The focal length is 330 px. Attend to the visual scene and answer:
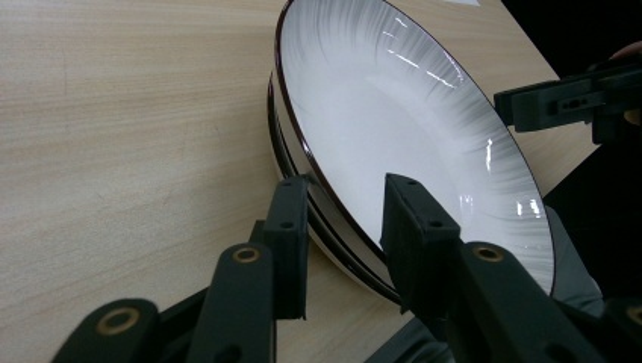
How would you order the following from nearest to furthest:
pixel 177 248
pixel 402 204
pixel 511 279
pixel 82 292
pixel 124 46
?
pixel 511 279 → pixel 402 204 → pixel 82 292 → pixel 177 248 → pixel 124 46

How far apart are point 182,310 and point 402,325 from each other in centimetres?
13.3

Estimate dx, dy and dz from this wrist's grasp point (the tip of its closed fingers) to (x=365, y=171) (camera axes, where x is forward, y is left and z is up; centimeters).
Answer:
(6.8, -1.5, 1.3)

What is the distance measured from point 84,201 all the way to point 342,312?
11.7 cm

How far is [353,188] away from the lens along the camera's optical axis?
17.1 centimetres

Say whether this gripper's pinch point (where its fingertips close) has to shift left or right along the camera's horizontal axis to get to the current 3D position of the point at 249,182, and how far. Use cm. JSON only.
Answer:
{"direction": "left", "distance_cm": 4.5}

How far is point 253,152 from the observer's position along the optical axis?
0.17 m

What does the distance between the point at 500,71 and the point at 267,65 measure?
32.3 centimetres

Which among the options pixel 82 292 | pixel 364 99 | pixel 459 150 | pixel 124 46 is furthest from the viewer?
pixel 459 150

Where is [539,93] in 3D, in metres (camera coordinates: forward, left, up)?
(0.199, -0.134, 0.054)

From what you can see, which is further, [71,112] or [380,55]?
[380,55]

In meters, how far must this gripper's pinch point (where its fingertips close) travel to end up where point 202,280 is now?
0.07

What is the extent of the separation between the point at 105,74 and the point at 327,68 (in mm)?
111

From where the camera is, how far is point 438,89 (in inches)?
9.03

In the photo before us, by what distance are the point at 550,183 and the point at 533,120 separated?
16.4cm

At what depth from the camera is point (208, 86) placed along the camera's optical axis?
172 mm

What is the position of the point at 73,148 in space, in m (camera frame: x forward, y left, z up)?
(0.127, 0.097, 0.013)

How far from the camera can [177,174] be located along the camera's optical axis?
0.473ft

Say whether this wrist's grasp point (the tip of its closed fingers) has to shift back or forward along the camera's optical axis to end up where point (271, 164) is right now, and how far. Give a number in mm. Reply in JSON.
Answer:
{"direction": "forward", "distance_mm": 58}

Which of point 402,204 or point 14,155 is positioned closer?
point 402,204

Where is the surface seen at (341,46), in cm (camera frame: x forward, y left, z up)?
(19.6, -1.2, 8.1)

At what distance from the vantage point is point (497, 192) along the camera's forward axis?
21.2 cm

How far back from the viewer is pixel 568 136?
0.42m

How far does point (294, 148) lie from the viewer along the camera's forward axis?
0.358 feet

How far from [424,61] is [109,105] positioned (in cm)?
19.0

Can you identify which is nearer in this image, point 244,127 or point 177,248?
point 177,248

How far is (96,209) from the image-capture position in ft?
0.40
